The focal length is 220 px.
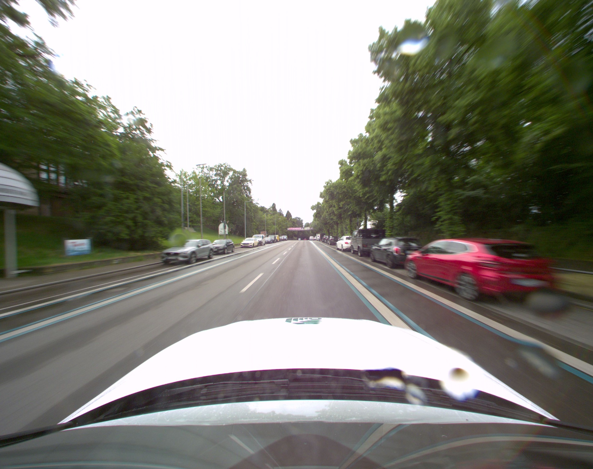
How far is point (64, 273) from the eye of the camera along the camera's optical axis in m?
10.2

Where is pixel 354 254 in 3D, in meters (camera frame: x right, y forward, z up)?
(4.04, 16.72, -1.59)

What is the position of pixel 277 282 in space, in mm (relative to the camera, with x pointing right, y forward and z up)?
(-751, 7179, -1578)

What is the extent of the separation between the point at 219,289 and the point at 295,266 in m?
4.69

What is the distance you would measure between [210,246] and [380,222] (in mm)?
29812

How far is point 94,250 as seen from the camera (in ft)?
47.5

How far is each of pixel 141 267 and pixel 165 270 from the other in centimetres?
271

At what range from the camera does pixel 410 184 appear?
19872 mm

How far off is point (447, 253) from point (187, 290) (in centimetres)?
743

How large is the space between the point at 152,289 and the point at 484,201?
19.9 m

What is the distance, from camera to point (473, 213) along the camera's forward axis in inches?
727

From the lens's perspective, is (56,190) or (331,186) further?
(331,186)

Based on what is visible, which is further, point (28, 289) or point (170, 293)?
point (28, 289)

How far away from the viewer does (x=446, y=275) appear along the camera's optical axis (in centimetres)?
599

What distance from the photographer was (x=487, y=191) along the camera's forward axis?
1498 cm

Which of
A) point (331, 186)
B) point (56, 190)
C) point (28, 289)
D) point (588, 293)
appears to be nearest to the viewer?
point (588, 293)

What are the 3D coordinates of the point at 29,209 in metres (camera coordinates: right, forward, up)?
(-11.23, 9.20, 0.97)

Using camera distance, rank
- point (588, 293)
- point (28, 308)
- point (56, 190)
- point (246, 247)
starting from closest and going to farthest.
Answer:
point (588, 293), point (28, 308), point (56, 190), point (246, 247)

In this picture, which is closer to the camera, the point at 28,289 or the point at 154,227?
the point at 28,289

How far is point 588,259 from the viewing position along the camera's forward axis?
29.9ft

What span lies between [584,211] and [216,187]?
58.3 m

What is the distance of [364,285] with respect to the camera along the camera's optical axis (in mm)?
6557

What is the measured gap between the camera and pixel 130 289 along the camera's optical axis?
7.13 meters
